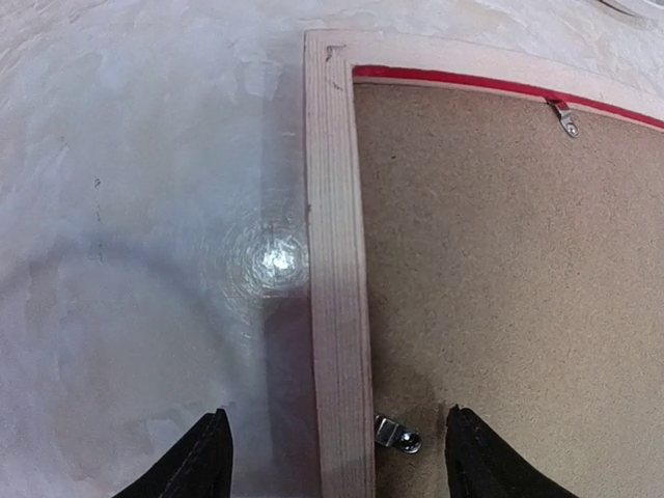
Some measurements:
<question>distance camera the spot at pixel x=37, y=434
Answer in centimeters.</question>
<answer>About 9.5 centimeters.</answer>
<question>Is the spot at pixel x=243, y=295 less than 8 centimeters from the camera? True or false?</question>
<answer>False</answer>
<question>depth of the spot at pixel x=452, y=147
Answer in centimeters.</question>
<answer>The camera is 11.4 centimeters from the spot at pixel x=452, y=147.</answer>
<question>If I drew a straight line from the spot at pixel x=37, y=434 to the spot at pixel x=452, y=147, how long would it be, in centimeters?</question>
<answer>Approximately 18.6 centimeters.</answer>
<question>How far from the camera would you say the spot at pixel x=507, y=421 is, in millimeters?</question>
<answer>It's roughly 102 millimeters from the lens.</answer>
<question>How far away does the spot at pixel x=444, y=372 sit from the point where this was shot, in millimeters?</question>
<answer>Approximately 103 millimeters.</answer>
